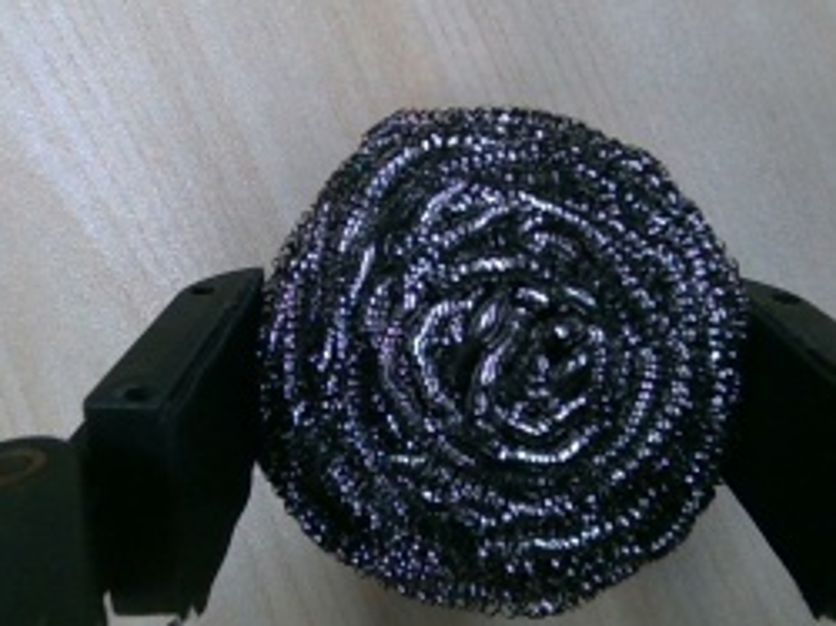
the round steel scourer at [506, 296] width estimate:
5 cm
